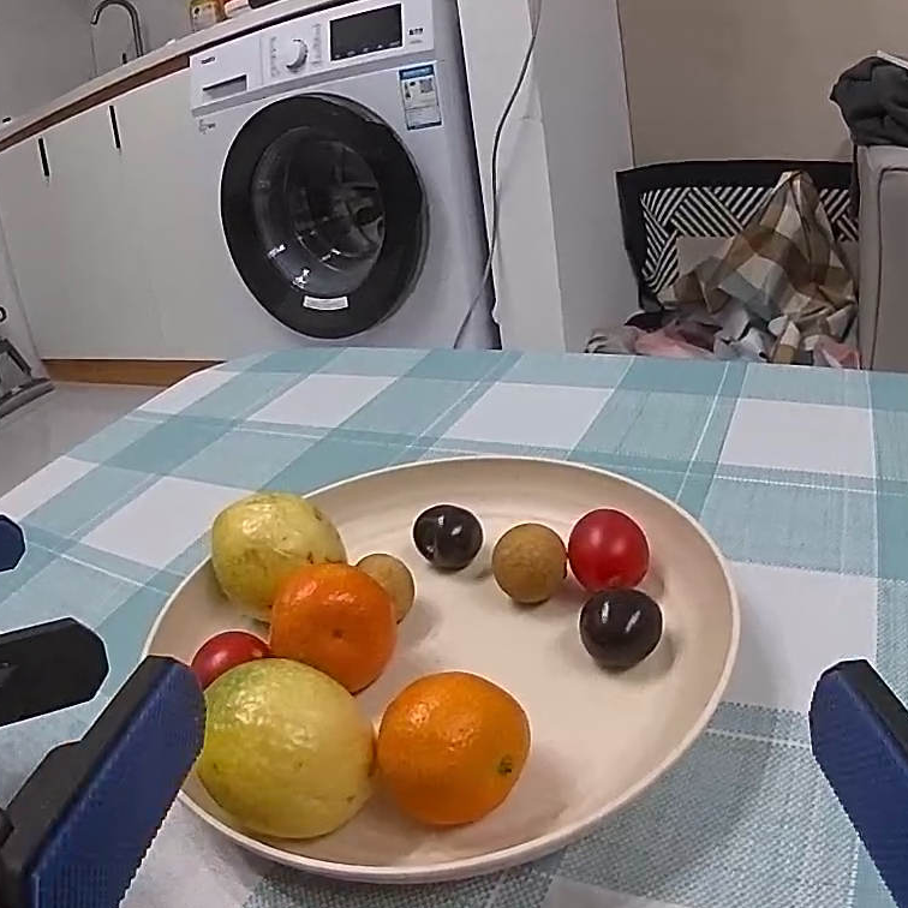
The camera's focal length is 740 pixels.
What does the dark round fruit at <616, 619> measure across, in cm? 2.6 centimeters
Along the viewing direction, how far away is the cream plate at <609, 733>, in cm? 20.6 centimeters
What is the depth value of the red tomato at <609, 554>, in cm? 24.8 centimeters
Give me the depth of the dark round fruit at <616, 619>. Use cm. 22.1 centimeters
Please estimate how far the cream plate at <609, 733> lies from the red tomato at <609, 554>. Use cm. 6.4 centimeters
